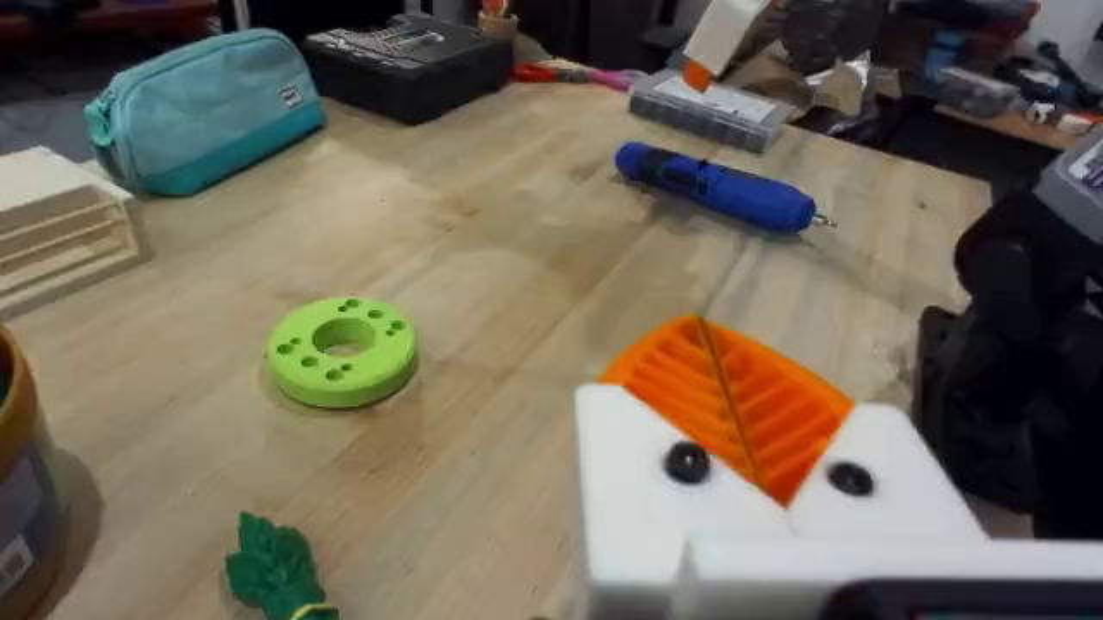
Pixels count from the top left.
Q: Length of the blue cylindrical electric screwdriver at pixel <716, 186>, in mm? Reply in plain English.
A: My estimate is 226mm.
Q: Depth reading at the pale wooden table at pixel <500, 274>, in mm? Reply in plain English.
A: 501mm, roughly.
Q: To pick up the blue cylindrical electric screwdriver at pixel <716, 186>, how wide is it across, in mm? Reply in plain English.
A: My estimate is 45mm.
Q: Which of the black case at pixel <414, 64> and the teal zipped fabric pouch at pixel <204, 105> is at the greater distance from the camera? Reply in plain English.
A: Farther: the black case
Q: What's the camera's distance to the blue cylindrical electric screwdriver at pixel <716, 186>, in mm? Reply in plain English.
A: Looks like 614mm.
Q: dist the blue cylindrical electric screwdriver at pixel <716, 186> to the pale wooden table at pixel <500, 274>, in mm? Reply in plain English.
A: I'd say 250mm.
